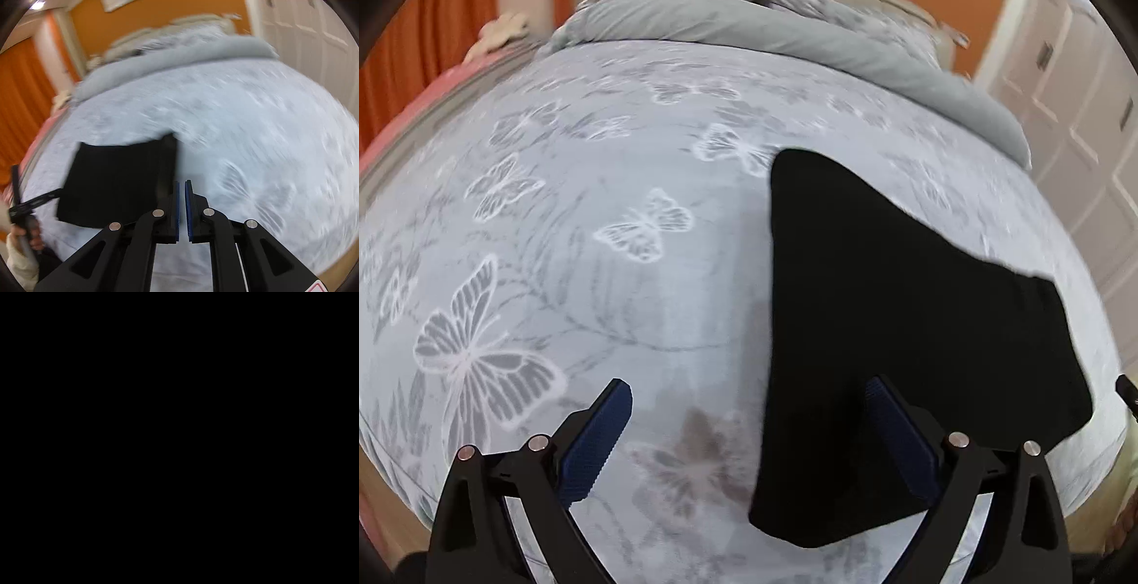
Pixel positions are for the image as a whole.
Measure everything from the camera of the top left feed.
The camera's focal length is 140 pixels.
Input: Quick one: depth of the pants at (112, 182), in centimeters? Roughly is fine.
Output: 26 cm
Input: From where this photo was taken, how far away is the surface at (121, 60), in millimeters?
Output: 1015 mm
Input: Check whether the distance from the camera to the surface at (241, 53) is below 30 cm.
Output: no
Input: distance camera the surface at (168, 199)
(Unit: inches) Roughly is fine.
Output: 4 in
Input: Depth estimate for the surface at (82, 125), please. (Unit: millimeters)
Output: 580 mm
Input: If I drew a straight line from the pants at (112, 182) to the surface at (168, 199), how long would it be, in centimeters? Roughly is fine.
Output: 21 cm
